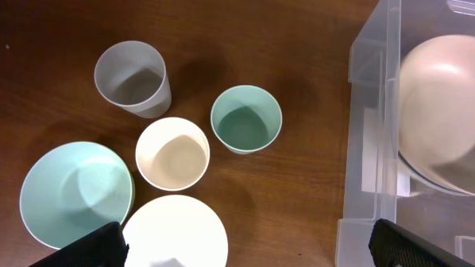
### To set a sponge in the same half of the image as the part of the pale green bowl near <78, 185>, should the robot put it in the left or right half?
left

### Pushing the pale green bowl near <78, 185> from its left side in the image, would it travel toward the middle or the edge of the photo?
the middle

